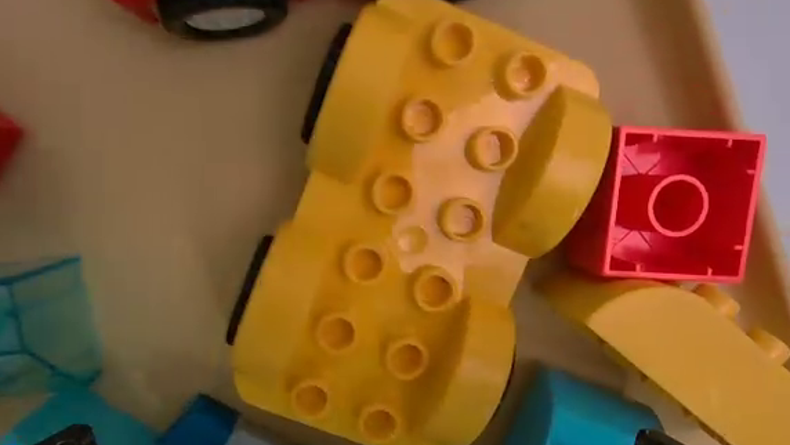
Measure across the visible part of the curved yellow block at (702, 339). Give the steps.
Real size ≈ 2.4 cm
Edge pixels: (662, 390), (733, 301)
Apparent size = sqrt((733 - 662)^2 + (390 - 301)^2) = 114 px
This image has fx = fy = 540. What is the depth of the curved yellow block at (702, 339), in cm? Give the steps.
Distance from the camera = focal length * real size / apparent size = 540 * 2.4 / 114 = 11.4 cm
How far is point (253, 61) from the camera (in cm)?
12.8
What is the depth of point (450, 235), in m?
0.11
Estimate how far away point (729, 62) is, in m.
0.13
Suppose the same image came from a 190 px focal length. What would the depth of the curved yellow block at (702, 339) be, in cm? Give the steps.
Distance from the camera = focal length * real size / apparent size = 190 * 2.4 / 114 = 4.0 cm
